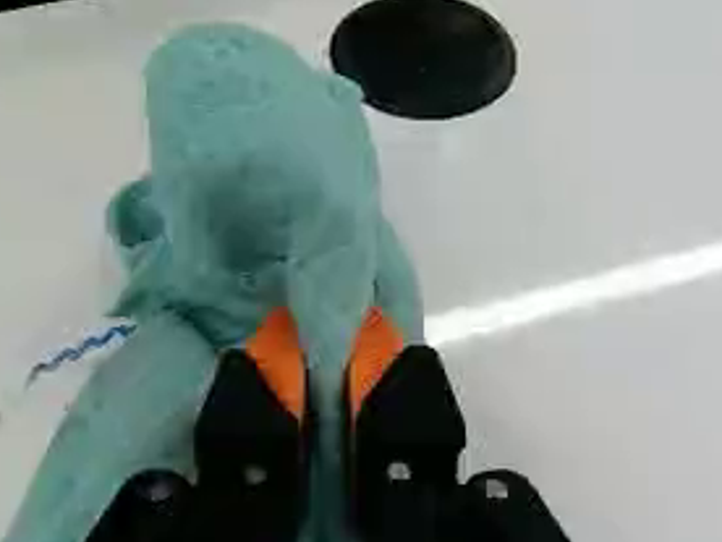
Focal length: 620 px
Input: is the camera less than 0.1 meters away from the round black cap at pixel 425,53
True or false?
Output: false
Input: Point 715,509 is how far from the camera? No need to be exact.
Output: Depth: 0.20 meters.
Input: Out of point 589,45 and the green towel at pixel 260,163, which is closer in?
Output: The green towel at pixel 260,163 is closer to the camera.
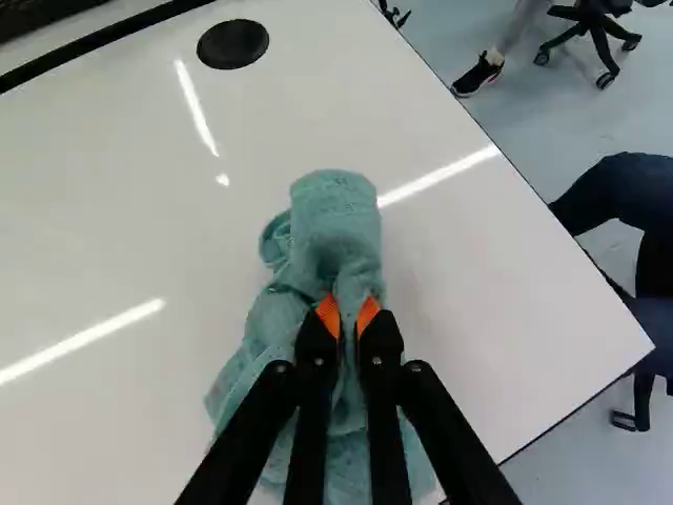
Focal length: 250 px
Input: is the camera less than 0.1 meters away from point 243,205
True or false?
Output: false
Input: Point 186,89 is how far from the camera? No need to be exact.
Output: Depth: 0.29 meters.
Input: Out of point 419,175 and point 426,319, which is closer in?
Output: Point 426,319 is closer to the camera.
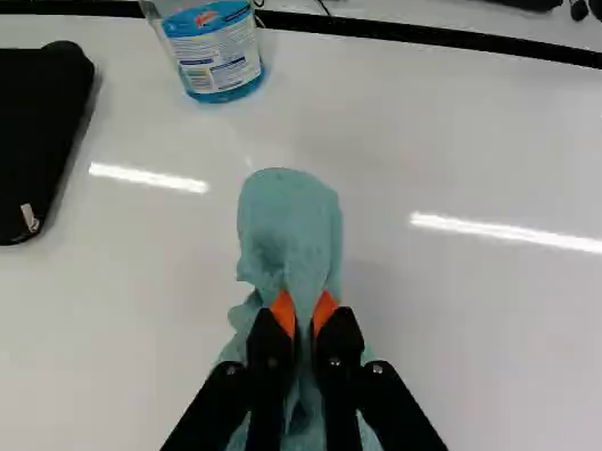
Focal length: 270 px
Input: is the camera less than 0.2 meters away from the towel at pixel 290,226
True or false?
Output: true
Input: The spray bottle at pixel 212,37 is how far from the camera? No need to be exact.
Output: Depth: 0.30 meters.
Input: Out of point 320,76 and point 90,318, which is closer in?
Output: Point 90,318 is closer to the camera.
